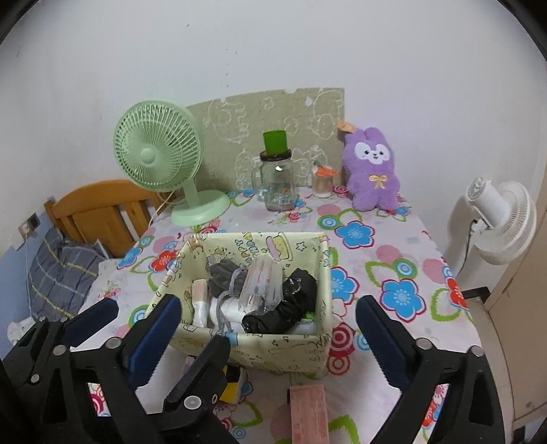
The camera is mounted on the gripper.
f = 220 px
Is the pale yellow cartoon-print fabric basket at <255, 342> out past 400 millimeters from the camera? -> No
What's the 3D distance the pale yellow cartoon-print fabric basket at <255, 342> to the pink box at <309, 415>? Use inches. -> 4.5 inches
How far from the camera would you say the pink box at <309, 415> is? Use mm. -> 164 millimeters
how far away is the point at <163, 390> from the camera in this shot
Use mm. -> 197 millimeters
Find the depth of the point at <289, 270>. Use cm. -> 31.4 centimeters
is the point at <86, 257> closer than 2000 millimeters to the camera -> Yes
